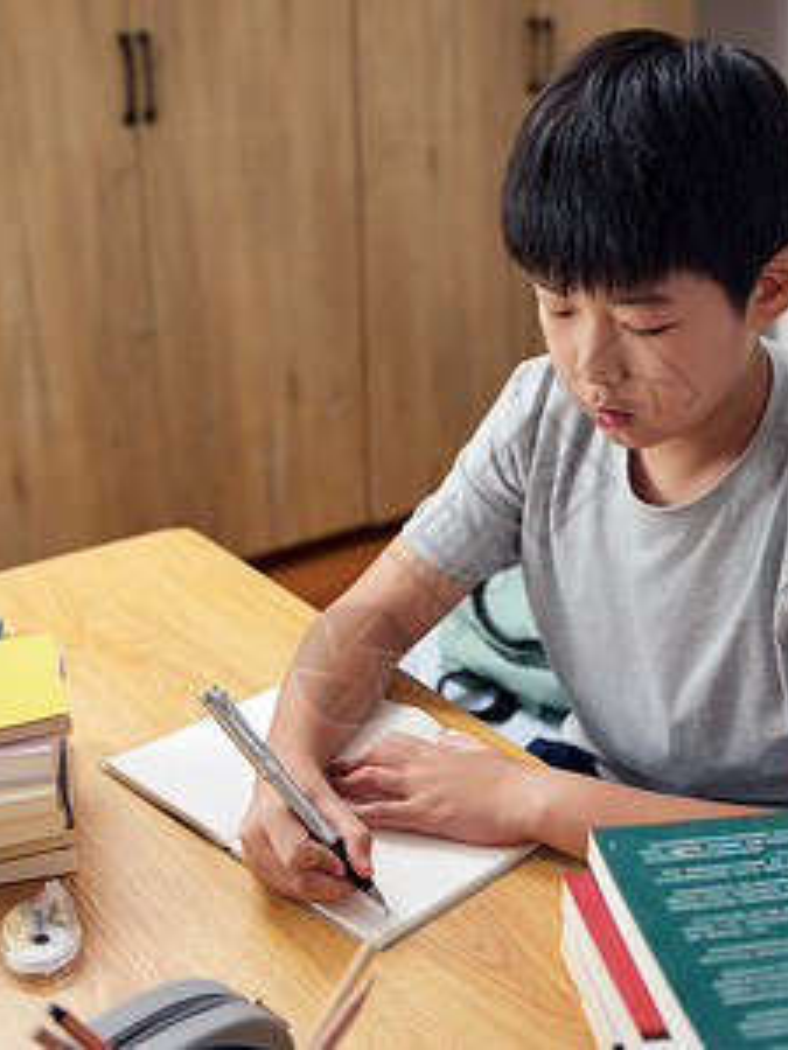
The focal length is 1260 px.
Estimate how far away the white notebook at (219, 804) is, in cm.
83.2
